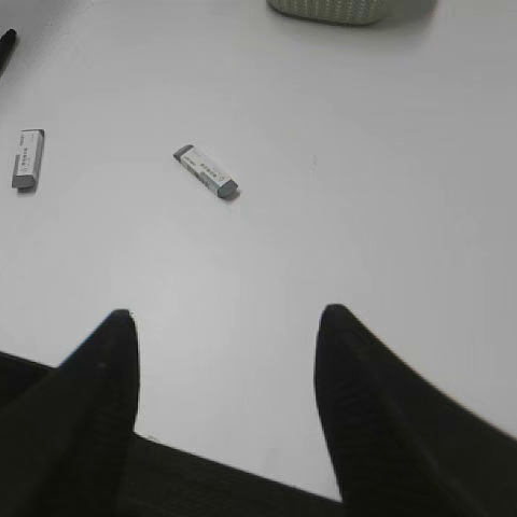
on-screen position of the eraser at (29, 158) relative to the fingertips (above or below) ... Above
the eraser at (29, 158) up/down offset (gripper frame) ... 0.04 m down
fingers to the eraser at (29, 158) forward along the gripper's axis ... 0.31 m
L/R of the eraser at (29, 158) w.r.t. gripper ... Left
